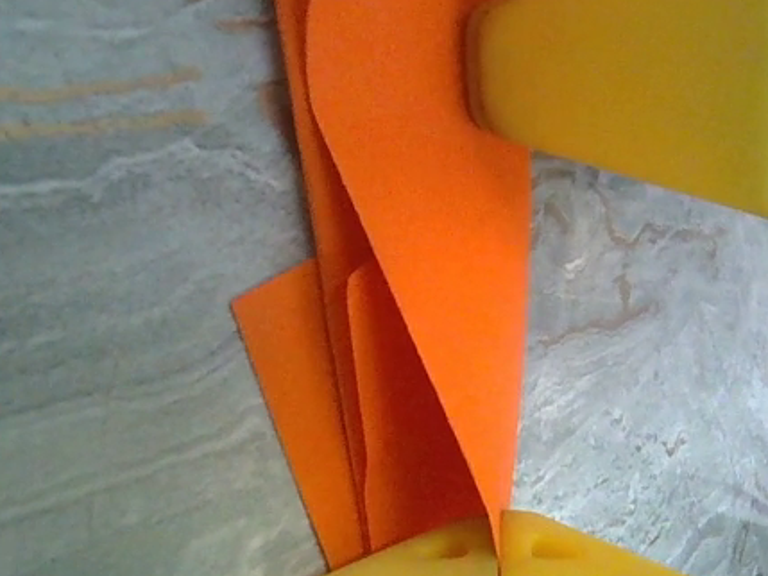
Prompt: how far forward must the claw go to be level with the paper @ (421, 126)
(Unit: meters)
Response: 0.011 m in the pointing direction.

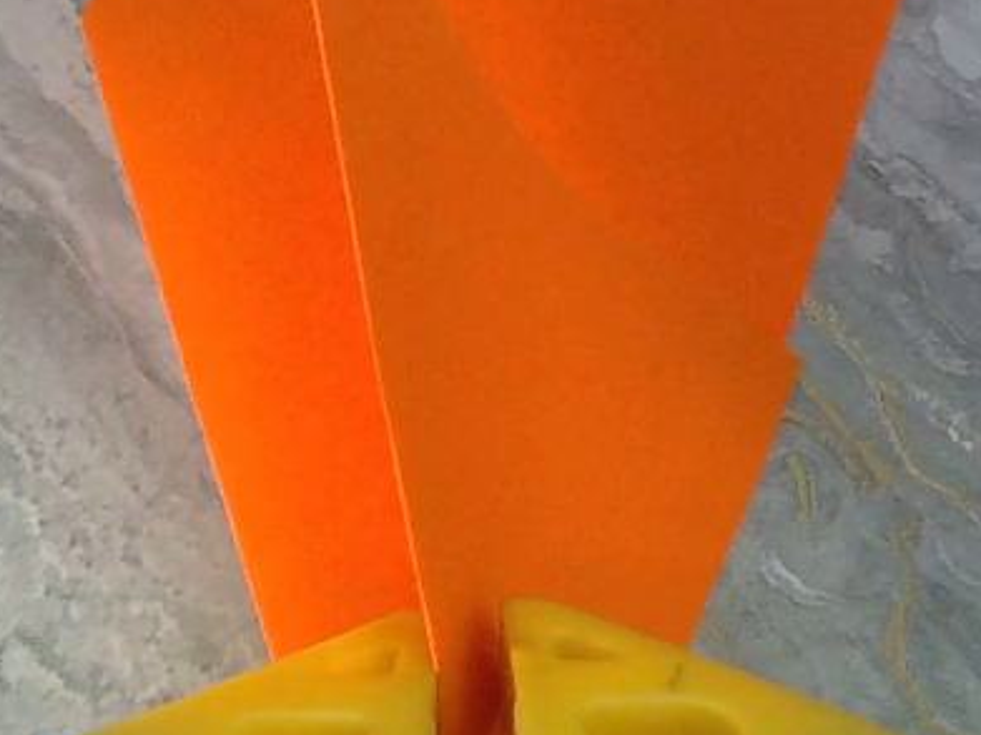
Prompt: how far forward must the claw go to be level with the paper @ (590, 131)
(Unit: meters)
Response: 0.053 m in the pointing direction.

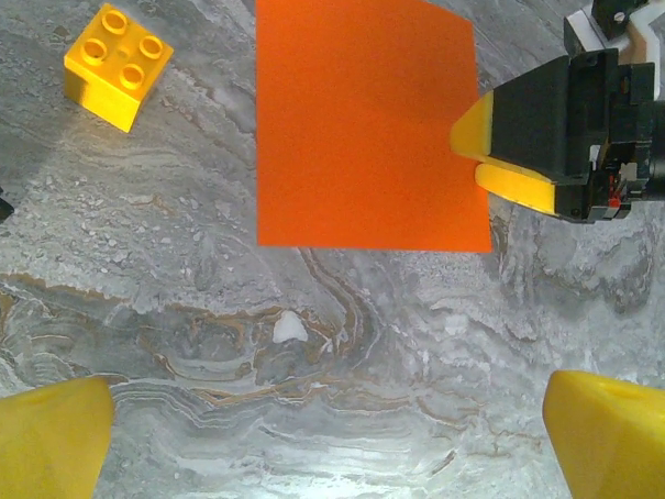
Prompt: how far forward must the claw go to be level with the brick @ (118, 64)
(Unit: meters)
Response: 0.120 m in the pointing direction.

